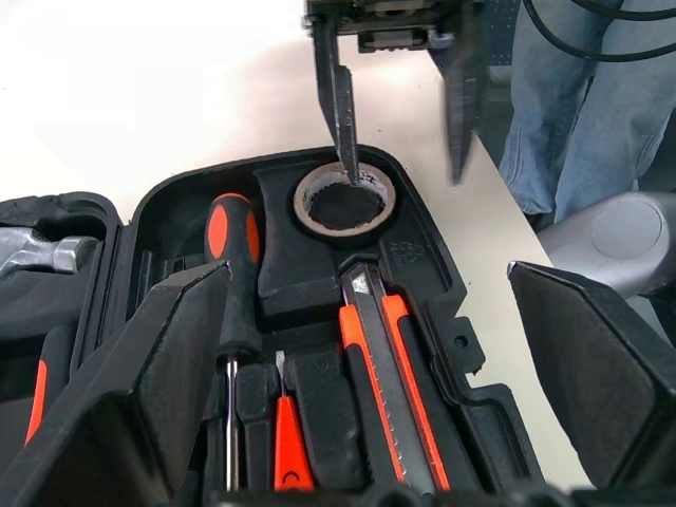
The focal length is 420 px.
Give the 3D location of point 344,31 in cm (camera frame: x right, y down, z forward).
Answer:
(0.3, -9.9, 18.3)

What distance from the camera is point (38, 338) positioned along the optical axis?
0.585ft

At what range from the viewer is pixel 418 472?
136 mm

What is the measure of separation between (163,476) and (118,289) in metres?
0.13

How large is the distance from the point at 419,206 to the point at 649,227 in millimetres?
241

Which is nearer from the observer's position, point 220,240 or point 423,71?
point 220,240

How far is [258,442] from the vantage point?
0.477 feet

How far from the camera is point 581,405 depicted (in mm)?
74

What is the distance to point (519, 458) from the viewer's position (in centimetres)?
13.2

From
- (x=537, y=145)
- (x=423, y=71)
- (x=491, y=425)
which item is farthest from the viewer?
(x=537, y=145)

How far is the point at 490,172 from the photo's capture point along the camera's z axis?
9.37 inches

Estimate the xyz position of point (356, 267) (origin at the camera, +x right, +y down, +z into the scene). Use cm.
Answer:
(0.8, 0.6, 19.0)

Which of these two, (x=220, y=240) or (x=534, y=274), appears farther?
(x=220, y=240)

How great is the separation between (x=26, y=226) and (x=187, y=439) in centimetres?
19.8

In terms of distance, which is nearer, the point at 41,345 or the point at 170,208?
the point at 41,345

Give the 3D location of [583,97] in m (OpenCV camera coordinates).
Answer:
(0.484, -0.312, 0.817)

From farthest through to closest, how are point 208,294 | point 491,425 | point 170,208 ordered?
point 170,208 > point 491,425 > point 208,294

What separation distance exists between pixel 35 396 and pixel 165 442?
0.13 meters

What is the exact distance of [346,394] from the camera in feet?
0.50

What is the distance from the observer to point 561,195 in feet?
2.75

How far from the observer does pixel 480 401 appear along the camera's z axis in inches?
5.61

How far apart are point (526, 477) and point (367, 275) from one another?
0.314 feet

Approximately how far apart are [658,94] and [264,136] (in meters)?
0.66
